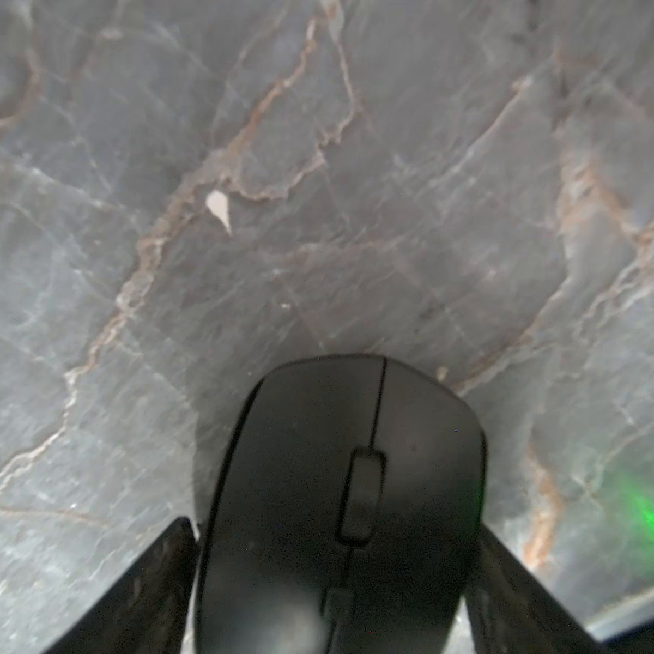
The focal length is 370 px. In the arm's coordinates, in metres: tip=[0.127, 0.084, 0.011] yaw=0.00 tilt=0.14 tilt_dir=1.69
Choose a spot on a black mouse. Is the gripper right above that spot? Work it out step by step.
Black mouse: at (340, 481)
Spot straight below the gripper: (336, 536)
Gap right in the image ≈ 0.001 m
Gap up in the image ≈ 0.028 m
Image right, in the arm's axes = (cos(yaw), sin(yaw)) = (cos(0.00), sin(0.00)) = (1.000, 0.000)
Image up, in the arm's axes = (-sin(yaw), cos(yaw)) = (0.000, 1.000)
Move = gap right * image right + gap up * image up = 0.001 * (1.000, 0.000) + 0.028 * (0.000, 1.000) = (0.001, 0.028) m
Goal = tip + move = (0.127, 0.084) + (0.001, 0.028) = (0.128, 0.112) m
Distance to move = sqrt(0.001^2 + 0.028^2) = 0.028 m
Lined up (within 0.02 m)? 0.028 >= 0.02, so no
